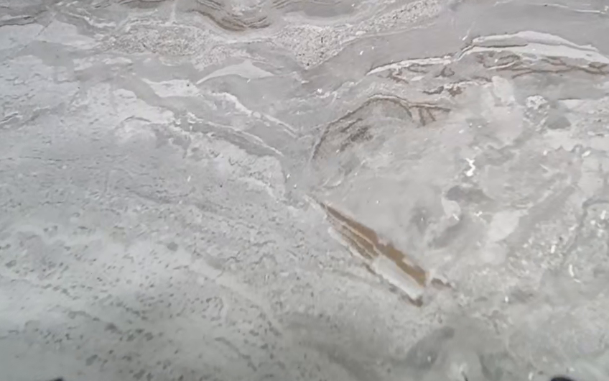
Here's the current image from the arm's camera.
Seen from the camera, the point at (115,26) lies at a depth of 27.1 centimeters.
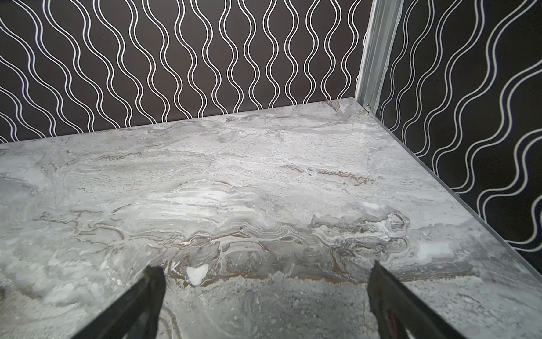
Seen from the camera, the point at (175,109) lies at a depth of 45.3 centimeters.
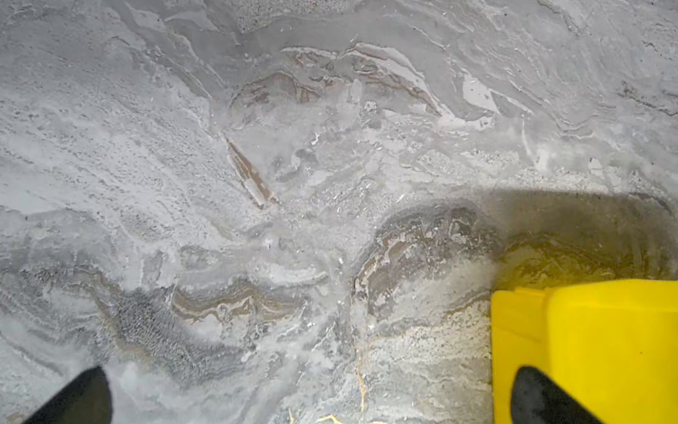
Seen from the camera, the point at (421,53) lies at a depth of 31.5 centimeters.
